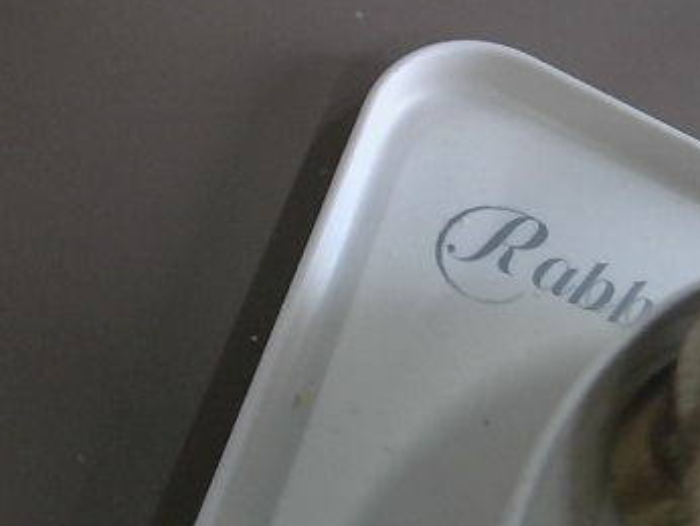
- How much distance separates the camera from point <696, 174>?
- 9.7 inches or so.
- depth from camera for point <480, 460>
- Roughly 8.1 inches.
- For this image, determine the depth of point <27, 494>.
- It's 7.1 inches away.
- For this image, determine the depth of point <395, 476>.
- The depth is 7.9 inches.
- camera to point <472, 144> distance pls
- Depth: 9.2 inches.
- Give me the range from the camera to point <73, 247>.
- 7.8 inches from the camera.
